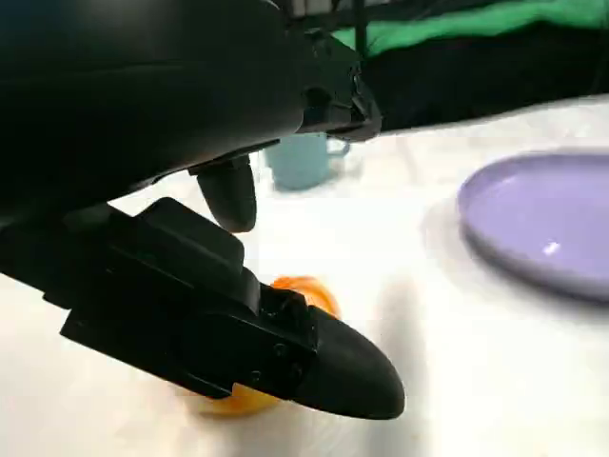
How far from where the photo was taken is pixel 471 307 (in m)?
0.243

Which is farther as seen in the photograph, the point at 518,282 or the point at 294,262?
the point at 294,262

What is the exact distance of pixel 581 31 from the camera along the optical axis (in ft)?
2.057

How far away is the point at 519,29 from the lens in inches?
25.41

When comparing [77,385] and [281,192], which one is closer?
[77,385]

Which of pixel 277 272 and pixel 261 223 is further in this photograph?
pixel 261 223

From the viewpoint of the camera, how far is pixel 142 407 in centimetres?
21.9

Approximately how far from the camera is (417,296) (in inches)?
10.30

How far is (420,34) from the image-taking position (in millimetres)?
706

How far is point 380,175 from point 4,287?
0.409 metres

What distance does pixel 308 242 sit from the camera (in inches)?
13.55

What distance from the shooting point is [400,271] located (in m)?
0.288

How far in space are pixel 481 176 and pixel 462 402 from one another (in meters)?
0.217

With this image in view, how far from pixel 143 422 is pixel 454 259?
23.7 centimetres

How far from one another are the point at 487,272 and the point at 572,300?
0.175 feet

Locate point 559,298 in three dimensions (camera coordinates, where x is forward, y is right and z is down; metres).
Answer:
(0.237, 0.160, 0.044)

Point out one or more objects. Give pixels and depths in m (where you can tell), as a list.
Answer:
- plate (541, 229): 0.296 m
- bread (319, 295)

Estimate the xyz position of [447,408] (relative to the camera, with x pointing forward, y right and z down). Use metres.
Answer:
(0.188, 0.070, 0.091)
